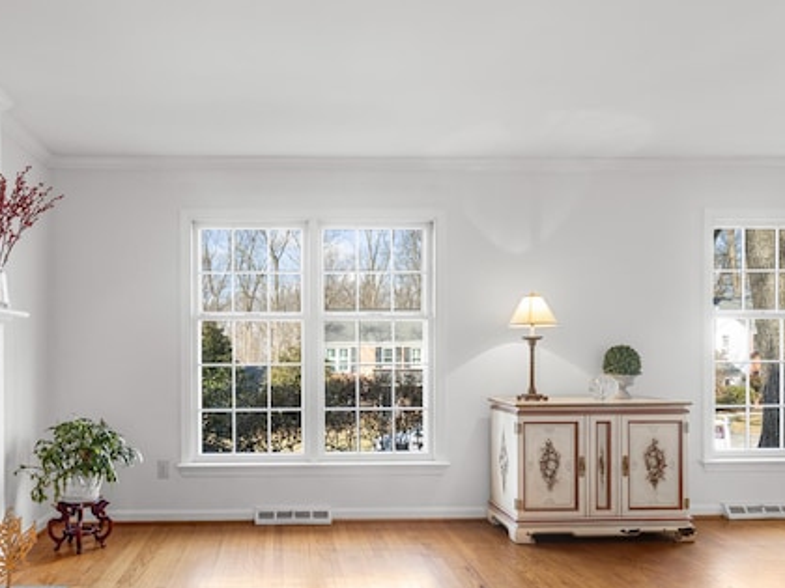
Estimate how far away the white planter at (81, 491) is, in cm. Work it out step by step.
Endpoints: (61, 492), (101, 494)
Physical span ~ 24.1 cm
Span in pixels = sqrt((101 - 61)**2 + (494 - 492)**2) = 40 px
Focal length ~ 760 px
Distance = focal length * physical span / span in pixels = 760 * 24.1 / 40 = 457.9 cm
